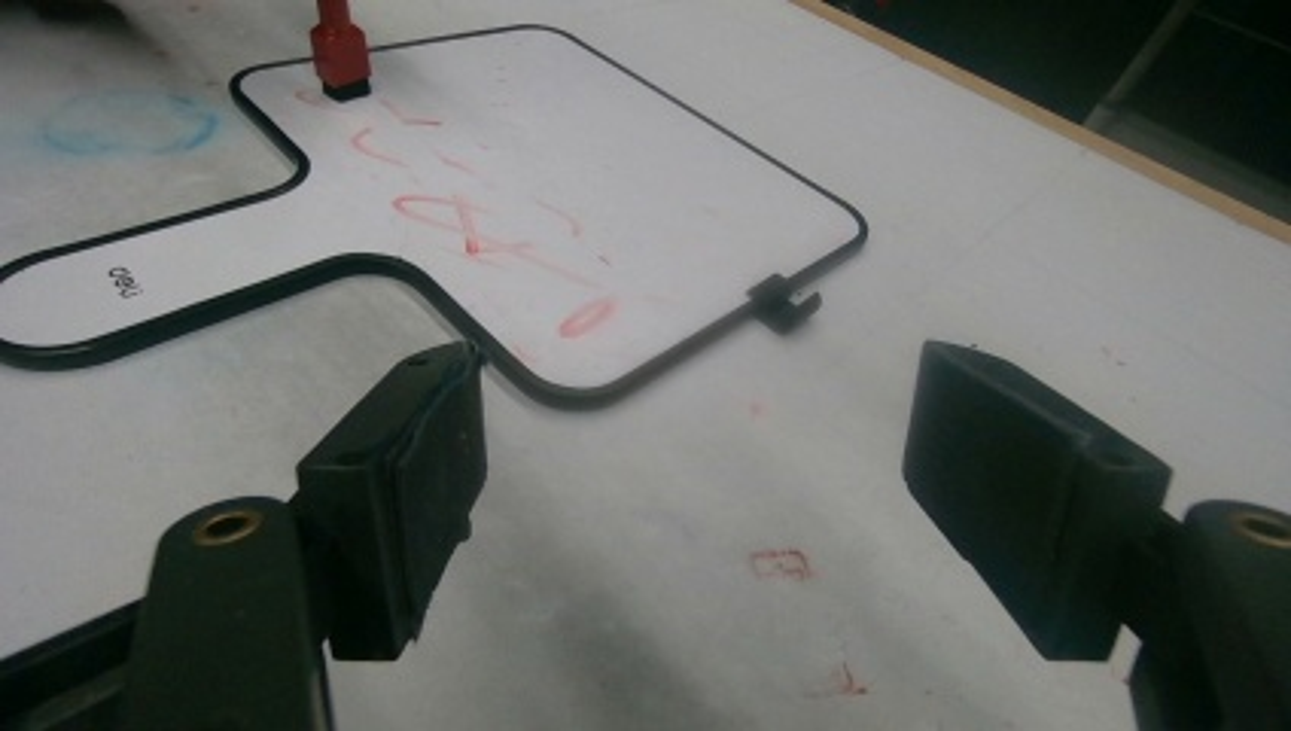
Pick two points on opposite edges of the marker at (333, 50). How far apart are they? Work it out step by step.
Real size: about 1.7 cm
Edge pixels: (316, 53), (364, 45)
Size in pixels = sqrt((364 - 316)^2 + (53 - 45)^2) = 49 px
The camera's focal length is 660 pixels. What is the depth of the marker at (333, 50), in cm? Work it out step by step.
Depth = focal length * real size / size in pixels = 660 * 1.7 / 49 = 22.9 cm
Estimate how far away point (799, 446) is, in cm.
17.6
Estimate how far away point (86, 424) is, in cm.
14.2
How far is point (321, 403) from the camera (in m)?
0.157
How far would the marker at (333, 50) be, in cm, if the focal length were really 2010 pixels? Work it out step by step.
Depth = focal length * real size / size in pixels = 2010 * 1.7 / 49 = 69.7 cm
